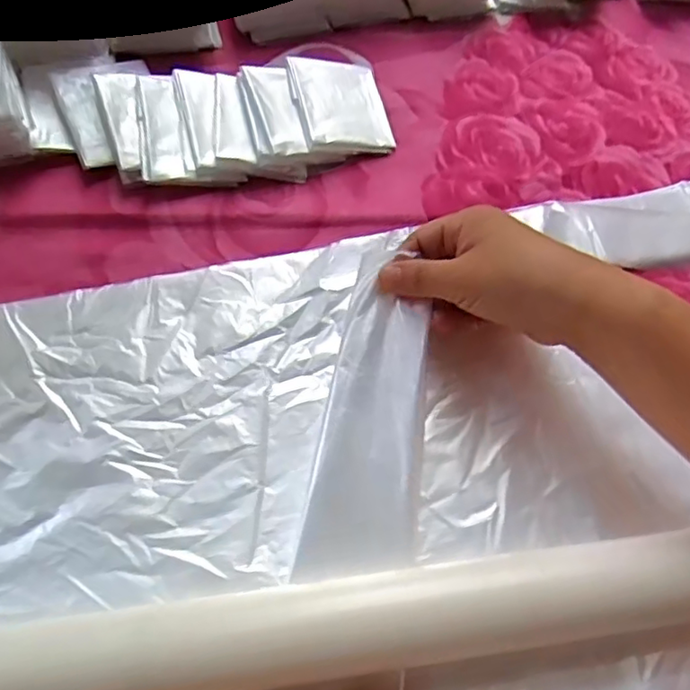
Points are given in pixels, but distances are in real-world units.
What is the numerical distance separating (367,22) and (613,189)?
236 millimetres

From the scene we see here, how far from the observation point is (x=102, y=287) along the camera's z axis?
360 millimetres

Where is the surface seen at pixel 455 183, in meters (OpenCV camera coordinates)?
(0.075, -0.109, 0.414)

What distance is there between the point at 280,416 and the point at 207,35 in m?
0.314

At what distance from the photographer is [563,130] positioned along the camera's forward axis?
0.447 metres

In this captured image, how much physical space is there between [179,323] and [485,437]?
0.603ft

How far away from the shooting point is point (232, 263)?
0.374 meters

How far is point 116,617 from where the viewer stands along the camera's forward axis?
0.855ft

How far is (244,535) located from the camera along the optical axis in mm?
304

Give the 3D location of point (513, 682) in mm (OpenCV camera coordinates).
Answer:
(77, 154, 279)

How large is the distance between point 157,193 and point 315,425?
19.1 cm

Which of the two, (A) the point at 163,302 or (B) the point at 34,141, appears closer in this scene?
(A) the point at 163,302

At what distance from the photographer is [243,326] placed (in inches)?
13.95

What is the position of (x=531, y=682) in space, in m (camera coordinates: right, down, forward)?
(0.085, 0.154, 0.279)

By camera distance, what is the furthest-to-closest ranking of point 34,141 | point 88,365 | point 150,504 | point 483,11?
point 483,11 → point 34,141 → point 88,365 → point 150,504

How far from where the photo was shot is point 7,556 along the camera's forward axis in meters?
0.292

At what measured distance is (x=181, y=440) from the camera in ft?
1.052

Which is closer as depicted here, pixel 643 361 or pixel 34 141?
pixel 643 361

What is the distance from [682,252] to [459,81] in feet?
0.670

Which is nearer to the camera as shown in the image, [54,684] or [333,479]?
[54,684]

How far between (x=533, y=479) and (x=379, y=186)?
0.214 metres

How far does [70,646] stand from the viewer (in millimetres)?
253

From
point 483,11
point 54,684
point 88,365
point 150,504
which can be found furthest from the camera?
point 483,11
